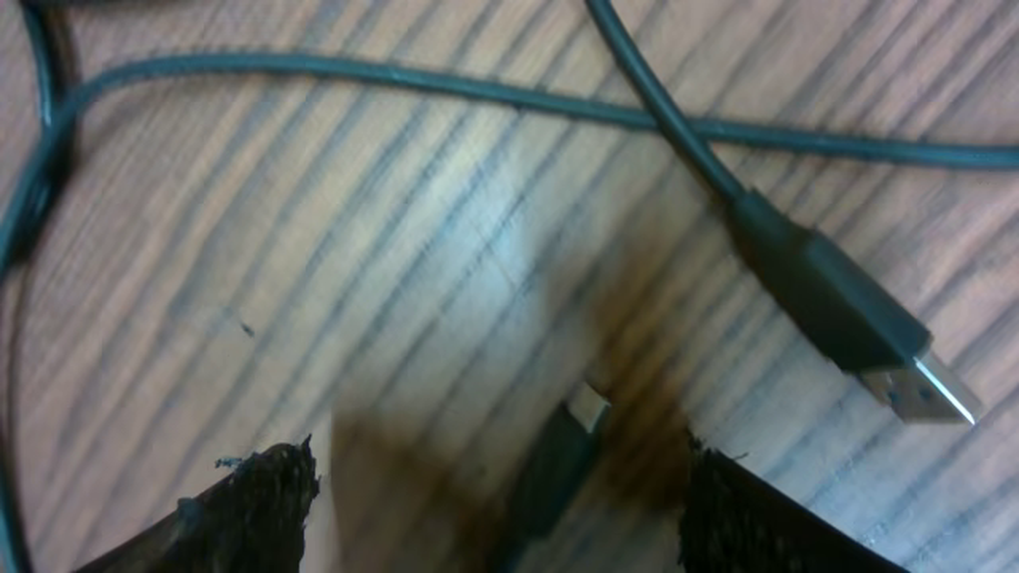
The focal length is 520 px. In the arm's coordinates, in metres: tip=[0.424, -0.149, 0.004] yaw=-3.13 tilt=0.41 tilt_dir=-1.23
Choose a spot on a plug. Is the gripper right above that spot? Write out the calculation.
Plug: at (854, 320)
Where the gripper would land: (511, 454)
Offset right in the picture ≈ 0.057 m
Offset up in the picture ≈ 0.030 m
Picture right, in the arm's axes = (cos(yaw), sin(yaw)) = (cos(-3.13), sin(-3.13)) = (-1.000, -0.012)
Picture up, in the arm's axes = (-sin(yaw), cos(yaw)) = (0.012, -1.000)
Move = offset right × picture right + offset up × picture up = 0.057 × (-1.000, -0.012) + 0.030 × (0.012, -1.000) = (-0.057, -0.031) m
Target = tip + move = (0.424, -0.149) + (-0.057, -0.031) = (0.367, -0.180) m
Distance to move = √((-0.057)² + (-0.031)²) = 0.065 m
Lined up (within 0.02 m)? 0.065 ≥ 0.02, so no
